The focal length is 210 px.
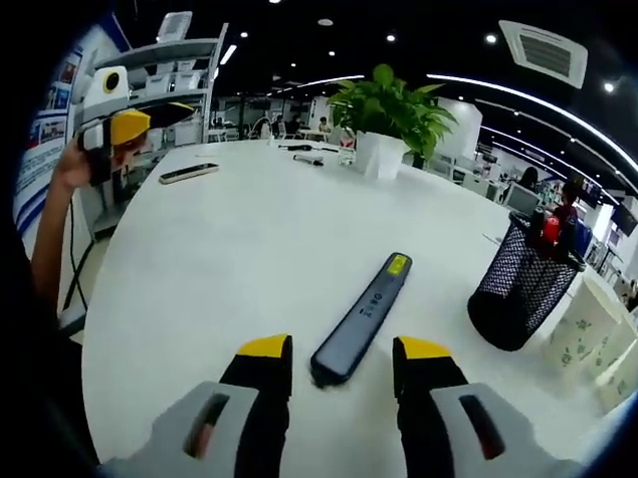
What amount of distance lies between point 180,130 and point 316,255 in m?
2.196

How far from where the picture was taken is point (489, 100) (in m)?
2.790

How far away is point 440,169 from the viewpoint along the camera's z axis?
258.5 centimetres

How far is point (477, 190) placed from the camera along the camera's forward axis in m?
2.273

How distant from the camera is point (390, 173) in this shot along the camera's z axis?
0.578m

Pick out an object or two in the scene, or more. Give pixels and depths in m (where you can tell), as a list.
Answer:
- white table [228, 249]: 0.204 m
- black mesh pen holder [524, 292]

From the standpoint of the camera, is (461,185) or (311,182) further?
(461,185)

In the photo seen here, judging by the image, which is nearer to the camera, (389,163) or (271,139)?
(389,163)

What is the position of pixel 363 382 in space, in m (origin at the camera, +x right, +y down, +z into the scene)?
(0.024, 0.084, 0.102)

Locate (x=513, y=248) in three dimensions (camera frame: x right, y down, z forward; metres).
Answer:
(0.146, 0.006, 0.109)

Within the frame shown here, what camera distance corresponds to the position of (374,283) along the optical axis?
164 millimetres

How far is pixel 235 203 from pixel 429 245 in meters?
0.292

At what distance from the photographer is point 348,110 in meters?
0.518

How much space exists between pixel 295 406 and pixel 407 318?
0.106 metres

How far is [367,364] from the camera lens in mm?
113

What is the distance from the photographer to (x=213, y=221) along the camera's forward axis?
0.829 ft

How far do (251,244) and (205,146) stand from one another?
3.949ft

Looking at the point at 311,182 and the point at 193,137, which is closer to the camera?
the point at 311,182
